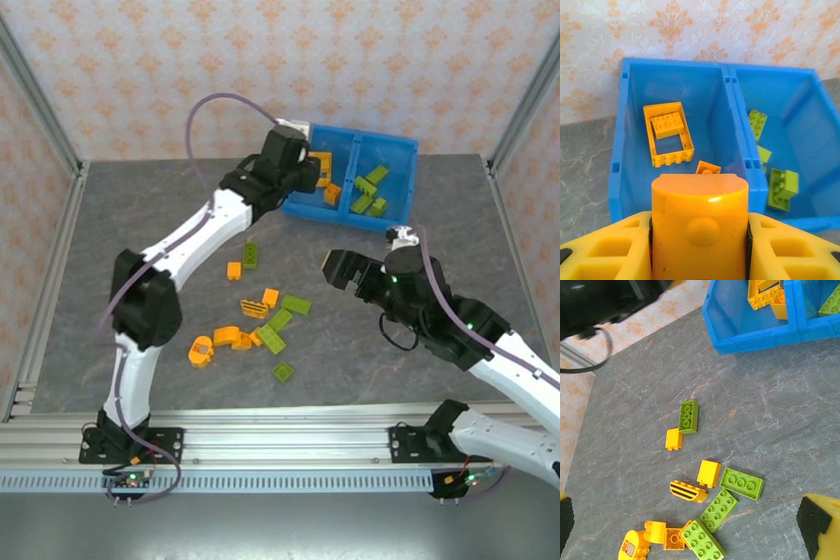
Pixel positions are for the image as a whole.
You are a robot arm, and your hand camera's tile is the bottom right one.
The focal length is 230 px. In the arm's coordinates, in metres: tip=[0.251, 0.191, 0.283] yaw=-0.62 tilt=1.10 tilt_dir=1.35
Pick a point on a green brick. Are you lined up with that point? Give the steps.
Green brick: at (689, 416)
Spot straight below the gripper: (817, 530)
Error right in the picture ≈ -0.171 m
Error up in the picture ≈ 0.208 m
Picture right, in the arm's axes = (cos(yaw), sin(yaw)) = (cos(-0.62), sin(-0.62)) = (0.814, -0.581)
Picture up, in the arm's axes = (-sin(yaw), cos(yaw)) = (0.581, 0.814)
Move = error right × picture right + error up × picture up = -0.171 × (0.814, -0.581) + 0.208 × (0.581, 0.814) = (-0.018, 0.269) m
Goal = tip + move = (0.251, 0.191) + (-0.018, 0.269) = (0.233, 0.460) m
Length of the move = √((-0.018)² + 0.269²) = 0.270 m
Lined up (within 0.02 m)? 0.270 ≥ 0.02, so no
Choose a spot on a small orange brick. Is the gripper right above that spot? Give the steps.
Small orange brick: at (674, 438)
Spot straight below the gripper: (817, 530)
Error right in the picture ≈ -0.213 m
Error up in the picture ≈ 0.175 m
Picture right, in the arm's axes = (cos(yaw), sin(yaw)) = (cos(-0.62), sin(-0.62)) = (0.814, -0.581)
Picture up, in the arm's axes = (-sin(yaw), cos(yaw)) = (0.581, 0.814)
Move = error right × picture right + error up × picture up = -0.213 × (0.814, -0.581) + 0.175 × (0.581, 0.814) = (-0.072, 0.266) m
Goal = tip + move = (0.251, 0.191) + (-0.072, 0.266) = (0.179, 0.457) m
Length of the move = √((-0.072)² + 0.266²) = 0.276 m
Lined up (within 0.02 m)? 0.276 ≥ 0.02, so no
